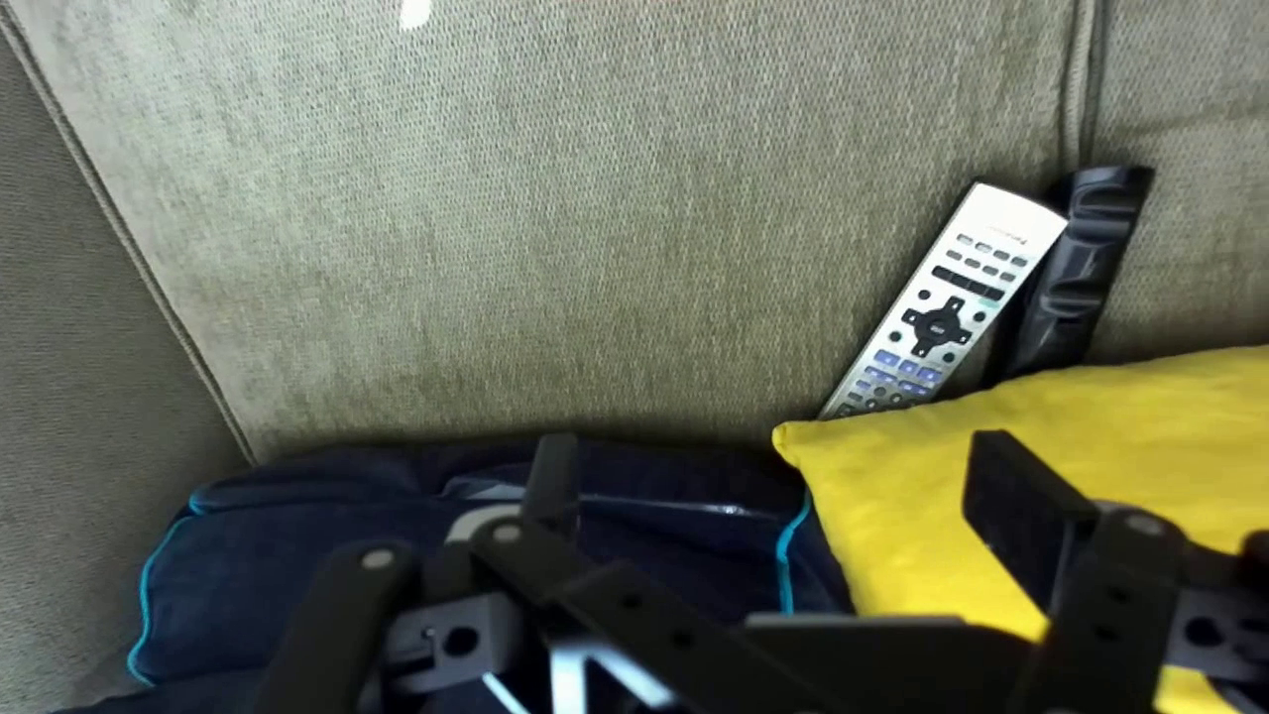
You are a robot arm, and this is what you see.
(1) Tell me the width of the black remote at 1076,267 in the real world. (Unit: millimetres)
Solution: approx. 34 mm
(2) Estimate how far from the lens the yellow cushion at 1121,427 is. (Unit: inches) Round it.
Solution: approx. 13 in
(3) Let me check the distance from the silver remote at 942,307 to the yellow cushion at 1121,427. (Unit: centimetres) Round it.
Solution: approx. 10 cm
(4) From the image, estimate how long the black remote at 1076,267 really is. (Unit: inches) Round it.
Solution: approx. 4 in
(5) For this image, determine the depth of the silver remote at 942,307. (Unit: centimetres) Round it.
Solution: approx. 37 cm
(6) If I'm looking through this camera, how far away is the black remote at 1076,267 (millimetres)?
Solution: approx. 358 mm
